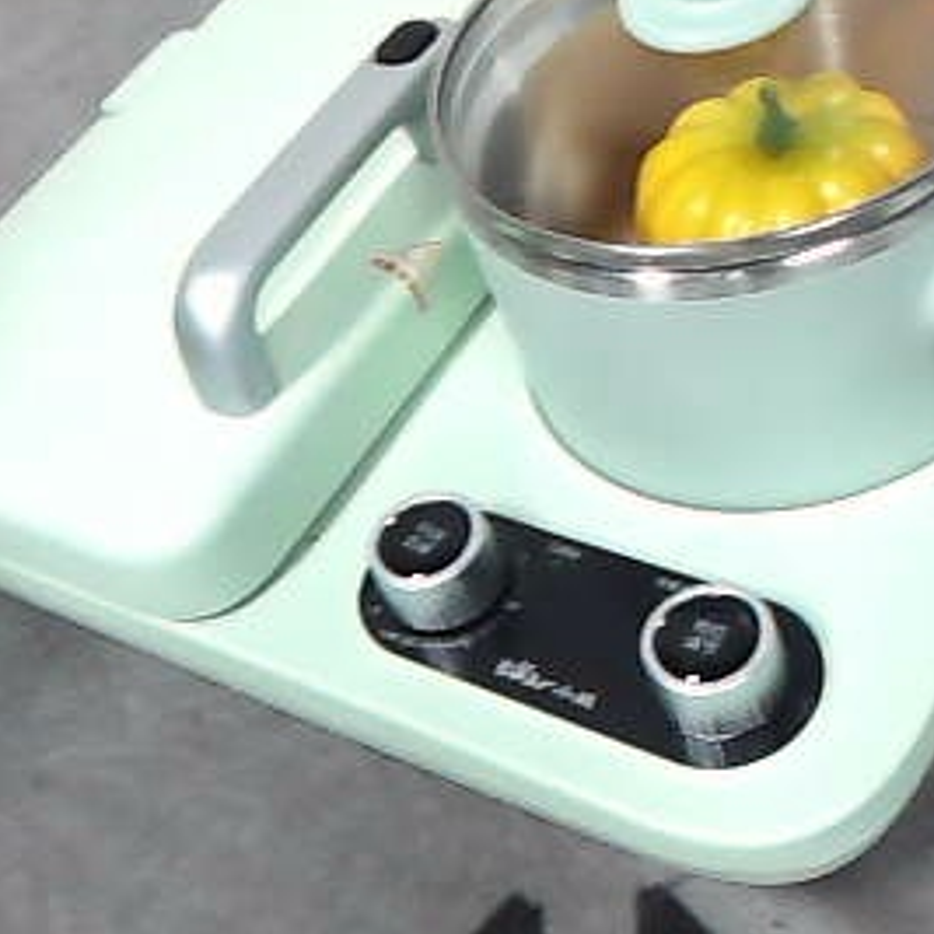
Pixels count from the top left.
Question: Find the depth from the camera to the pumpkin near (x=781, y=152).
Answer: 42.4 cm.

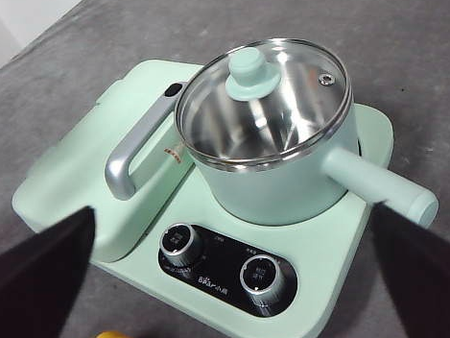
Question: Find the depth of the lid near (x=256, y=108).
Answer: 35.3 cm.

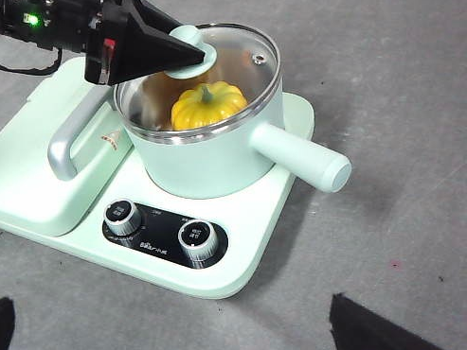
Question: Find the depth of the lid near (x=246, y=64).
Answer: 39.9 cm.

